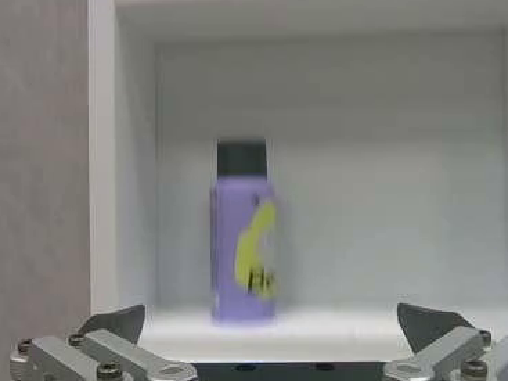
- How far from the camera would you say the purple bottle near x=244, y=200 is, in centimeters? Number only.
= 32
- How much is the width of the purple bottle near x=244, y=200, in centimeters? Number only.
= 4
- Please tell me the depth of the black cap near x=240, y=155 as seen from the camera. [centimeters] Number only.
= 32
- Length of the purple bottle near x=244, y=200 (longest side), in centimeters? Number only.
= 11
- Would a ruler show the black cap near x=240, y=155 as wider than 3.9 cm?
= nope
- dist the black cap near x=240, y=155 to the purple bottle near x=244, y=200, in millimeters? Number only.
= 27
